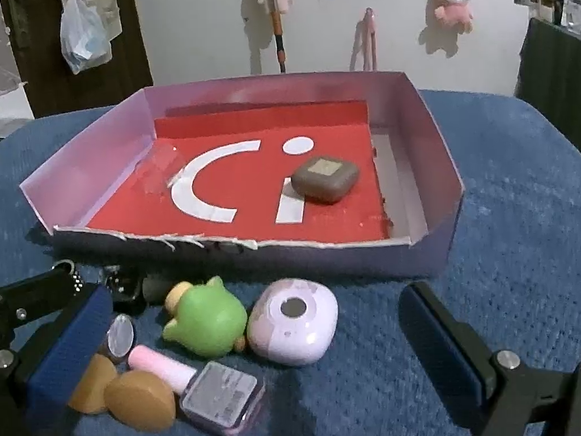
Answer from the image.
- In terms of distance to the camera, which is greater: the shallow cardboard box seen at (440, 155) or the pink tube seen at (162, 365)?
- Probably the shallow cardboard box.
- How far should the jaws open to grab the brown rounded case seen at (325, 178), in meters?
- It measures about 0.050 meters.
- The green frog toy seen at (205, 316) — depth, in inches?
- 6.7 inches from the camera.
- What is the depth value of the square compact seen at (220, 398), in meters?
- Depth: 0.140 meters.
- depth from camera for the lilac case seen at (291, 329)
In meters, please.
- The depth is 0.164 meters.
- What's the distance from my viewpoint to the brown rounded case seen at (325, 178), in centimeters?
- Depth: 27.1 centimeters.
